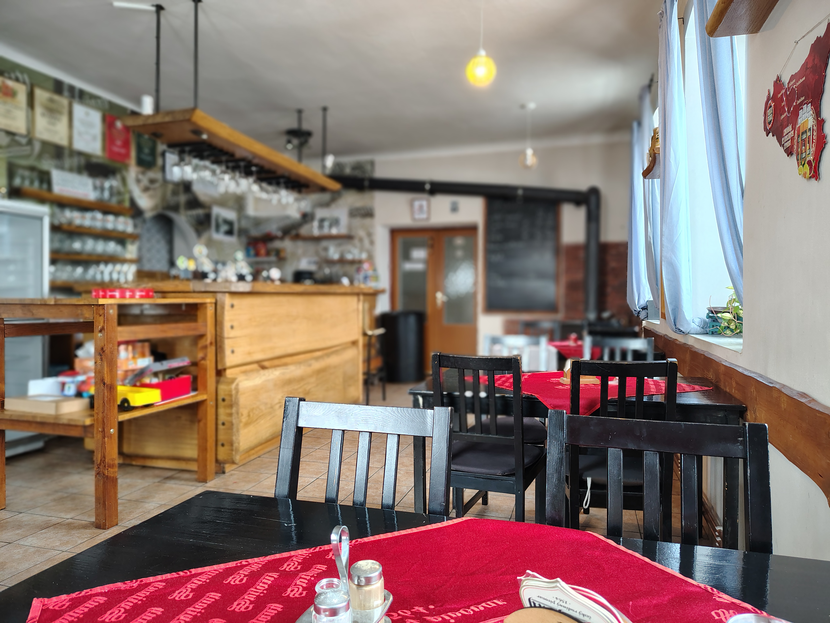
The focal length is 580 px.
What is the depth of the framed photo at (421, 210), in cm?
759.2
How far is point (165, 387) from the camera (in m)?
3.376
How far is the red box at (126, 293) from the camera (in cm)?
340.0
